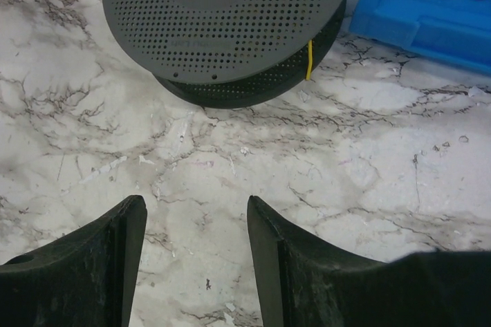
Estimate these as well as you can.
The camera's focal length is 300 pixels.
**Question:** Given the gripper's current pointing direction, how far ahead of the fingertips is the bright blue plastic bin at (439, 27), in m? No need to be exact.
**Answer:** 0.11

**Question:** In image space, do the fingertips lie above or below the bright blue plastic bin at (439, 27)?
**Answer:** below

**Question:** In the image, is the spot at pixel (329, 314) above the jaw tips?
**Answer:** no

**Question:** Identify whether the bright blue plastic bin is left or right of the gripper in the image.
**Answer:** right

